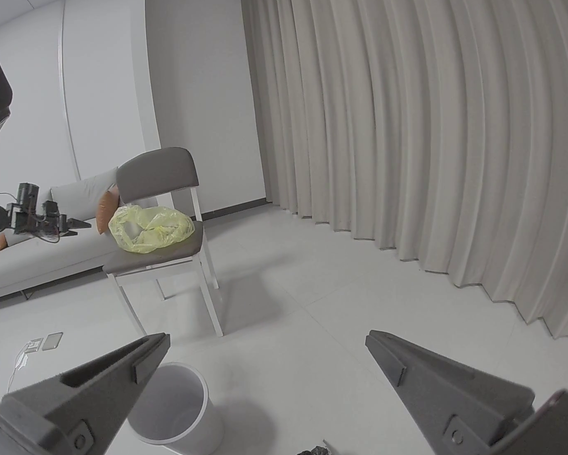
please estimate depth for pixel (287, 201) Around 2.3 metres.
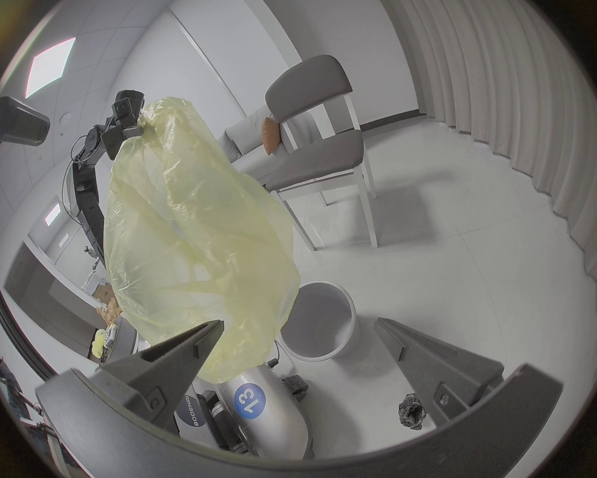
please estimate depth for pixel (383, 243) Around 0.7 metres.
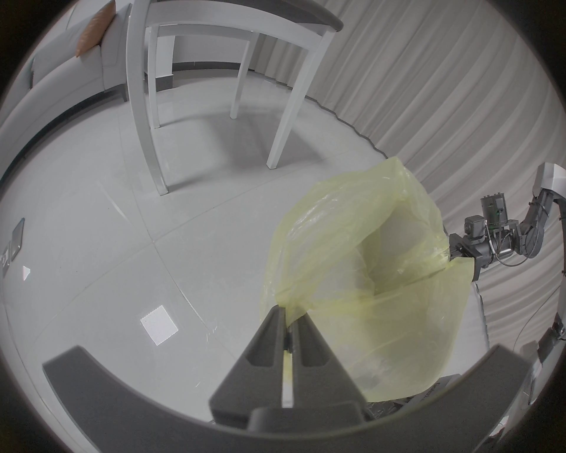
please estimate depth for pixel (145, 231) Around 0.3 metres.
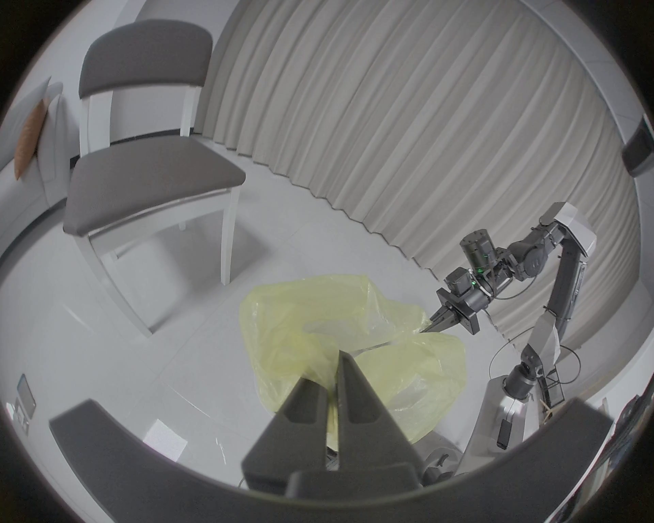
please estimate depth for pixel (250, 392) Around 0.4 metres.
